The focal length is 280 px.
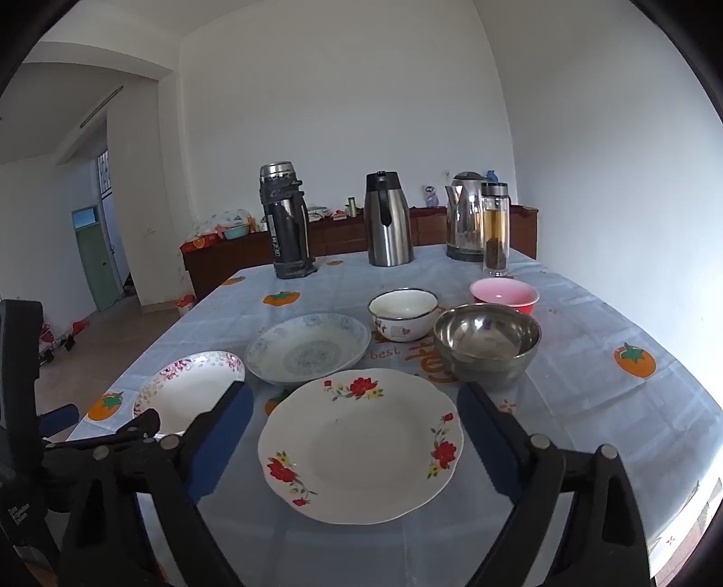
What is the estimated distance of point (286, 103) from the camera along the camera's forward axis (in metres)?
2.247

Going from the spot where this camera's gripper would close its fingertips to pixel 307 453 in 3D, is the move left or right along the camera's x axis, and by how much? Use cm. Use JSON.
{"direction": "left", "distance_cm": 4.4}

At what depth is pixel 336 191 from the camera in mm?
2624

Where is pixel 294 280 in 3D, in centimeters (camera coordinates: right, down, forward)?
(-16.4, -7.9, 75.4)

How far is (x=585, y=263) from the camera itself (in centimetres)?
154.8

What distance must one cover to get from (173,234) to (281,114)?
6.500ft

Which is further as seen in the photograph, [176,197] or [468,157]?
[176,197]

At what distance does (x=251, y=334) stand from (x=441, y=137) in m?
2.747

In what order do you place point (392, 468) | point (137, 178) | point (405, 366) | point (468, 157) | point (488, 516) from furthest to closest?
point (137, 178) > point (468, 157) > point (405, 366) > point (392, 468) > point (488, 516)

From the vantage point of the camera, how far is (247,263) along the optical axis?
2574 mm

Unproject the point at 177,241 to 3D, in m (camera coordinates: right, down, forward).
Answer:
(-2.219, -0.847, 2.907)

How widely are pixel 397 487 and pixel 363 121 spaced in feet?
9.575

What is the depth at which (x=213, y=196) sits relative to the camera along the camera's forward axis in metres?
2.715

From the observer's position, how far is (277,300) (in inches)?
24.68

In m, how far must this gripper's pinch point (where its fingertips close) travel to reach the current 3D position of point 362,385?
0.169

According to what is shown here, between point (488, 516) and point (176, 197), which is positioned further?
point (176, 197)

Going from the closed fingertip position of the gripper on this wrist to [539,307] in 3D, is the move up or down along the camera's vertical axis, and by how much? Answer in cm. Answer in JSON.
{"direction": "up", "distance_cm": 3.9}

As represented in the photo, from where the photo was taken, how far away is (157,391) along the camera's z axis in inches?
12.61

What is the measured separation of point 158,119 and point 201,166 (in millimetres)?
1102

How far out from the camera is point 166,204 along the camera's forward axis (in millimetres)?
2751

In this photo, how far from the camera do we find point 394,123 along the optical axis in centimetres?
228.5

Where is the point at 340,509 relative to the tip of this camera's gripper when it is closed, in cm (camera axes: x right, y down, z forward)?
(-1.0, 10.6, 3.0)

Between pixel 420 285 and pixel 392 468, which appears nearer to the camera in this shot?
pixel 392 468

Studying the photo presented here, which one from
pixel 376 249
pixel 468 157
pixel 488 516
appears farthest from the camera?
pixel 468 157

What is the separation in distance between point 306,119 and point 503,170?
2.115 m

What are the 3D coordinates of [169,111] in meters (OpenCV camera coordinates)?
(-2.311, -2.481, 2.205)

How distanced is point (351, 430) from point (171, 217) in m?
3.634
